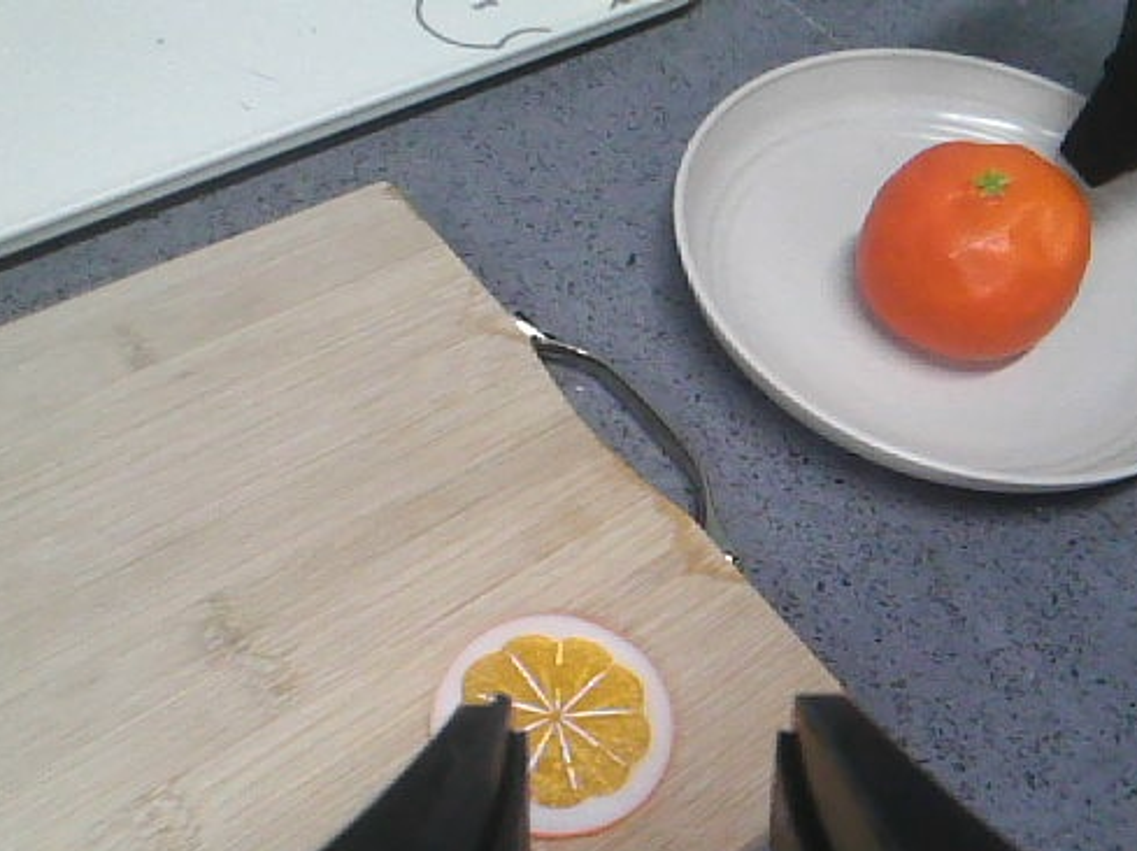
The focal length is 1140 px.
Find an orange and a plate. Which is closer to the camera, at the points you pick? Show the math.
Orange: at (975, 247), depth ≈ 35.3 cm
Plate: at (768, 210), depth ≈ 41.4 cm
Depths: 35.3 < 41.4
Answer: orange
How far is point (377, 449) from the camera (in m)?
0.320
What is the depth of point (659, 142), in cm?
43.6
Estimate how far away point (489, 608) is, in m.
0.296
